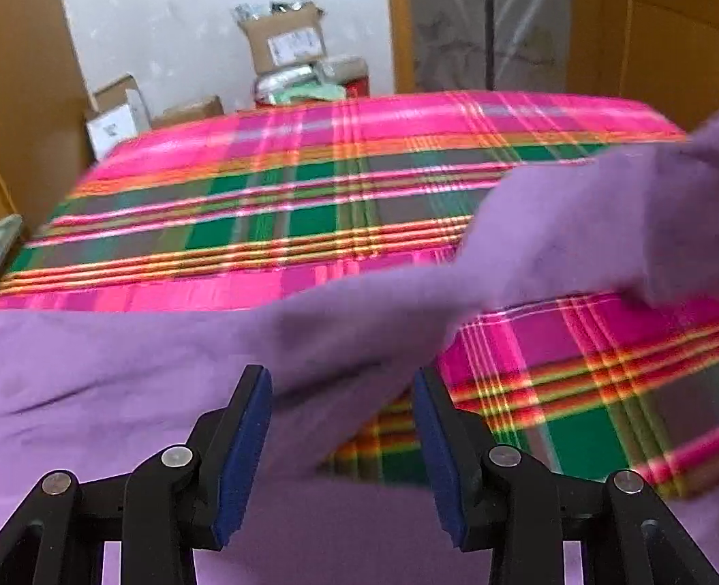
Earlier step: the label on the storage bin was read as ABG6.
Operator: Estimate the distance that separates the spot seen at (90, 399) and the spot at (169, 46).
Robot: Around 118.2 centimeters, point to point.
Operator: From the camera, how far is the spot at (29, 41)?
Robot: Estimated at 66.1 centimeters.
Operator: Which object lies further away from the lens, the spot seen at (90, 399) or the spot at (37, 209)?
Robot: The spot at (37, 209), it's more distant.
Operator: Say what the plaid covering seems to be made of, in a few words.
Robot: Woven fabric
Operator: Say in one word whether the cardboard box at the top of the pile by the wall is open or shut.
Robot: Open
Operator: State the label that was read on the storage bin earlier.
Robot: The label on the storage bin was read as ABG6.
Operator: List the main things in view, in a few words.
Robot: Purple cloth, plaid cover, cardboard boxes, black gripper fingers
